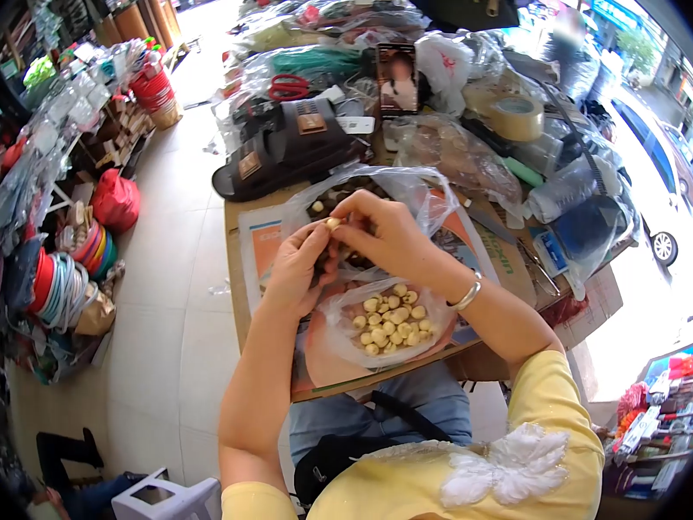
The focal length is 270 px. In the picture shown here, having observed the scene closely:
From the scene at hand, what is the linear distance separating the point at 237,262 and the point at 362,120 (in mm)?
295

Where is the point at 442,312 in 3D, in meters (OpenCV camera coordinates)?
(0.117, 0.065, 0.307)

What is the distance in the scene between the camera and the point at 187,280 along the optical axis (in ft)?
3.797

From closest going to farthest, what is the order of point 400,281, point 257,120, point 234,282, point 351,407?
1. point 400,281
2. point 234,282
3. point 257,120
4. point 351,407

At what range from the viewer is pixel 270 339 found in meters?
0.281

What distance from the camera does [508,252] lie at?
370mm

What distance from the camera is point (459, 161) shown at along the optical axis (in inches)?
14.67

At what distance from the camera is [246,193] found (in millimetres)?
420

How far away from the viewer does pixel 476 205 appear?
0.410 meters

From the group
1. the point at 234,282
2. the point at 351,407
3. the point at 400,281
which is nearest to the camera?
the point at 400,281

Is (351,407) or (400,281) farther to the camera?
(351,407)

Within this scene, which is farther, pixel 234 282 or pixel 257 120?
pixel 257 120

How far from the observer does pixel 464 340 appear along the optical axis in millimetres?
325

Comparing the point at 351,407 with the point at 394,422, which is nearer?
the point at 394,422

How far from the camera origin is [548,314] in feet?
1.551

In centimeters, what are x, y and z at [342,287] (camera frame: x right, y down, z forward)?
(-0.6, 3.8, 36.0)

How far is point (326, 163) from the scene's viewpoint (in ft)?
1.362

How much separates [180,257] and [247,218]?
108.7 centimetres

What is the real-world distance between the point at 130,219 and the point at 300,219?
155.1cm

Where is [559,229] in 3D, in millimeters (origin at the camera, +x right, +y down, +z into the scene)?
(397, -53, 376)

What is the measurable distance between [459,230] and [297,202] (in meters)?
0.245

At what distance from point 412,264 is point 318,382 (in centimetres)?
18.7

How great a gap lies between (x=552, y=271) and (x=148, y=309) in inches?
60.18
